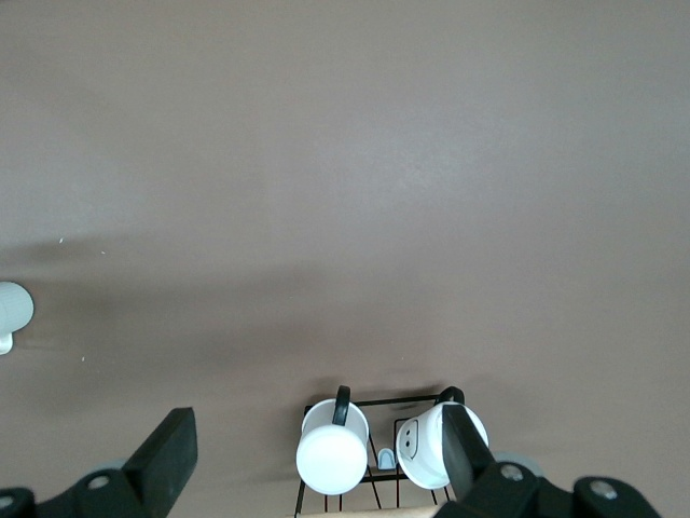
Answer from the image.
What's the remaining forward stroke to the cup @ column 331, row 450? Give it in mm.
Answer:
approx. 315 mm
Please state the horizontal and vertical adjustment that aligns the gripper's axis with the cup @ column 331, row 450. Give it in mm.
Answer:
6 mm to the left / 207 mm down
